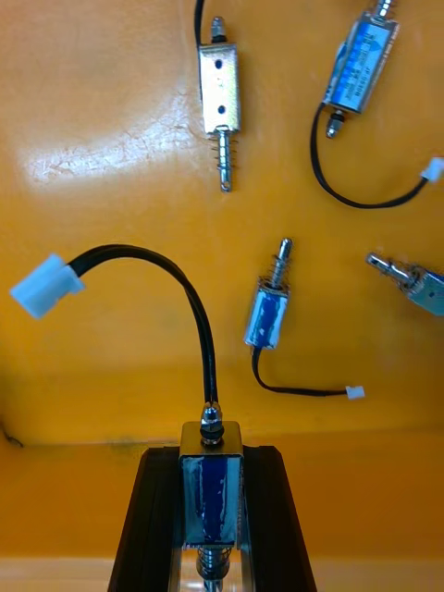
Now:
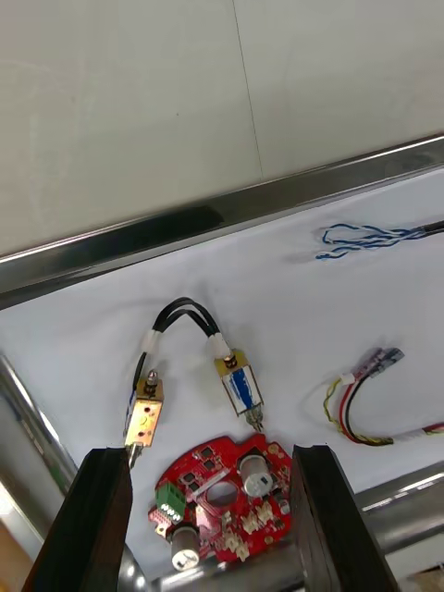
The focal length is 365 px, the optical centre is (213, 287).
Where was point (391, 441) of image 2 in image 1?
out of view
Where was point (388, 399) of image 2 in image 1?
out of view
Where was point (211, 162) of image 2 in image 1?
out of view
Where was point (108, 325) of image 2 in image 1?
out of view
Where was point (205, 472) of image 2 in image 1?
out of view
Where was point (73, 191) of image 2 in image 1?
out of view
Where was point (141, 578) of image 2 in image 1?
out of view
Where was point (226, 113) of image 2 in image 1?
out of view
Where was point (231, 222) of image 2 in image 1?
out of view
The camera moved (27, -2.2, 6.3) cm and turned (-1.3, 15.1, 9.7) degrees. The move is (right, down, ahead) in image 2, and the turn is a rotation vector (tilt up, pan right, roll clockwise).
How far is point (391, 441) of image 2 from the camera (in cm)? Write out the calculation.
Same point in image 1: out of view, so can't triangulate
Estimated depth ≈ 23.8 cm
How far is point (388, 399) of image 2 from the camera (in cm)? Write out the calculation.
Same point in image 1: out of view, so can't triangulate
Estimated depth ≈ 22.5 cm
